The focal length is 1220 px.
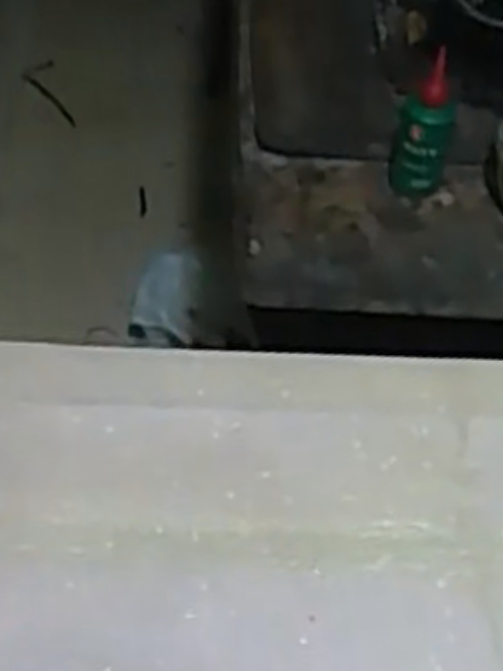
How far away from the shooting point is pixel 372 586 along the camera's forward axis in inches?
27.38

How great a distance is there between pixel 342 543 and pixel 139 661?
0.143 meters

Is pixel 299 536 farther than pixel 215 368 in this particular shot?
No

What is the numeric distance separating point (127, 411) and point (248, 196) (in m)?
0.263

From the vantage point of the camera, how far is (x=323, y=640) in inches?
26.04

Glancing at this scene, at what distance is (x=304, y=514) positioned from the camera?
0.725m

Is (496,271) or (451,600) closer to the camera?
(451,600)

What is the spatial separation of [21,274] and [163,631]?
4.560 ft

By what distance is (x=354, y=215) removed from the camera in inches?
37.91

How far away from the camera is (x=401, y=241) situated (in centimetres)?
94.9

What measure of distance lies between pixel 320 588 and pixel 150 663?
108 mm

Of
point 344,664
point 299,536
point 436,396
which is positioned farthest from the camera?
point 436,396

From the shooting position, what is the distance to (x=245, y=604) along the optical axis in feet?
2.222

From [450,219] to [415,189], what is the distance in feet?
0.119

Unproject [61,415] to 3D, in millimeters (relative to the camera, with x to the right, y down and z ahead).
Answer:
(-119, 50, 762)

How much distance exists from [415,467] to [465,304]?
0.194 m

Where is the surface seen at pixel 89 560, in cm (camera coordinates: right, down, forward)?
(-9.2, 12.8, 68.6)

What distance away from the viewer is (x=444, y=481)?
75.0cm

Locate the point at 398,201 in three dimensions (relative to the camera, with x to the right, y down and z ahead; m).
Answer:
(0.117, -0.107, 0.976)

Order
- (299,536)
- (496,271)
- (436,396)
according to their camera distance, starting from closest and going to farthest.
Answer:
(299,536)
(436,396)
(496,271)

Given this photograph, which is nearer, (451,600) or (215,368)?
(451,600)

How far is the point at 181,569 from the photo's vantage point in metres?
0.688

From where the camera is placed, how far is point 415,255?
935mm
